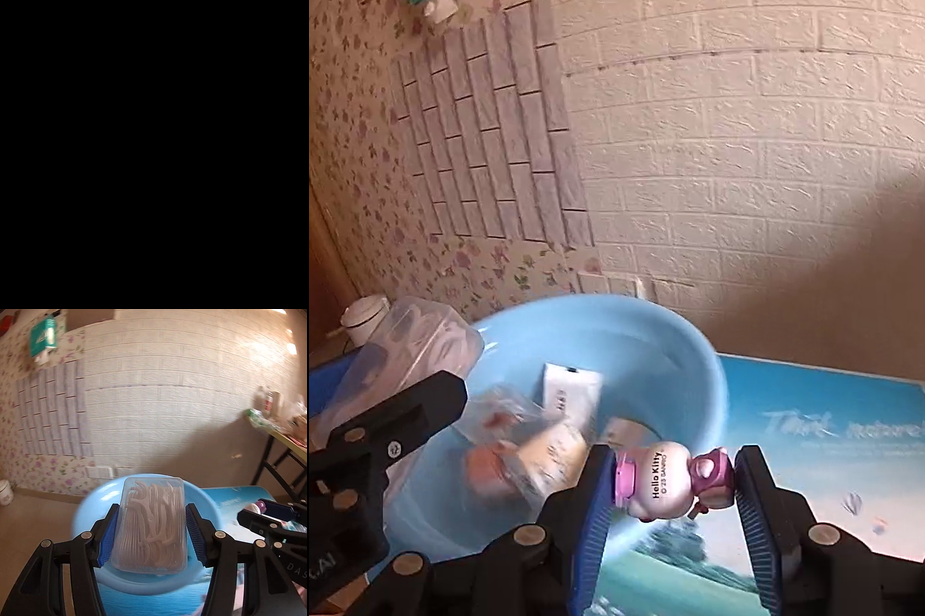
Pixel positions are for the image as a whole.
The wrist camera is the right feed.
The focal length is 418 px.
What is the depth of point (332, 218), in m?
1.424
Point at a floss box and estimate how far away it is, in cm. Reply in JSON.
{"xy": [414, 343], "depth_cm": 14.7}
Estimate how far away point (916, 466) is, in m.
0.290
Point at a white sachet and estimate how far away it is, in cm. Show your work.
Position in the image: (571, 390)
Edge pixels: (542, 395), (598, 406)
Size in the image = √((598 − 542)² + (406 − 395)²) = 57 px
Physical size ≈ 5.1 cm
Distance from the camera = focal length × physical size / size in the image = 418 × 5.1 / 57 = 37.4 cm
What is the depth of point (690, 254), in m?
0.860
